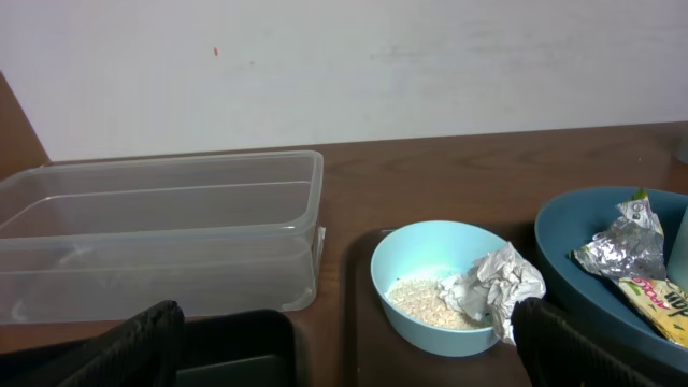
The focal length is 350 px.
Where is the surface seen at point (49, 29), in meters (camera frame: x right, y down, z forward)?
(-0.445, -0.248, 0.520)

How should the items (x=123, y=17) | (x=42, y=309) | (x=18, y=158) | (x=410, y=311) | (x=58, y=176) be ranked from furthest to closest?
1. (x=18, y=158)
2. (x=123, y=17)
3. (x=58, y=176)
4. (x=42, y=309)
5. (x=410, y=311)

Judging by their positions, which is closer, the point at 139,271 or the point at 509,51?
the point at 139,271

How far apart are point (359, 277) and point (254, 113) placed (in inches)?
14.71

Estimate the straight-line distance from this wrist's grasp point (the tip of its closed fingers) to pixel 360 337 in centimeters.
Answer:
20.0

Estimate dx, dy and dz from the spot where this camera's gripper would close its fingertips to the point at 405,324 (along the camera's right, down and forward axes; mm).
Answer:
(44, 61, 159)

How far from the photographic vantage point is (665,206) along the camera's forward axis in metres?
0.332

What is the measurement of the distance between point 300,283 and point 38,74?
58.6 centimetres

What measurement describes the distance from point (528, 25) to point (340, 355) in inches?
21.05

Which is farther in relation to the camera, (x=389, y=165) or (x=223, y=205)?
(x=389, y=165)

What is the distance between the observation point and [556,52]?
54.0cm

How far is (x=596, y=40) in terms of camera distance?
0.531 m

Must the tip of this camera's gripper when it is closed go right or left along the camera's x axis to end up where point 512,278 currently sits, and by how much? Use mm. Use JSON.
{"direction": "right", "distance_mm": 111}

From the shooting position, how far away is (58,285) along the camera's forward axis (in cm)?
28.8

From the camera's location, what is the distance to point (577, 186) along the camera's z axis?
0.447 metres

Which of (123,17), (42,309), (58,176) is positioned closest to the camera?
(42,309)

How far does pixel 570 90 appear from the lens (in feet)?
1.873

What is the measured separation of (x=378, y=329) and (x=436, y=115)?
1.356 feet

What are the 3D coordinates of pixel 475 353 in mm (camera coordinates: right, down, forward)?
(93, 114, 248)

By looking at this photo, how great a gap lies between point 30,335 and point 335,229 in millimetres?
295

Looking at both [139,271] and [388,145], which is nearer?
[139,271]

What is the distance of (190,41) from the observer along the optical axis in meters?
0.533

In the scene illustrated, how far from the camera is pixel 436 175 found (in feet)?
1.625

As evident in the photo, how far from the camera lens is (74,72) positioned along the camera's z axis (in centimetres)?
55.2

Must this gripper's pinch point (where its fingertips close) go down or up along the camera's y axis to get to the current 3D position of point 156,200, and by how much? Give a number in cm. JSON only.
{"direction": "up", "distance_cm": 2.7}

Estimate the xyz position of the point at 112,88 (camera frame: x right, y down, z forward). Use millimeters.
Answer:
(-383, -173, 566)

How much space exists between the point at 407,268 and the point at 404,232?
34 millimetres
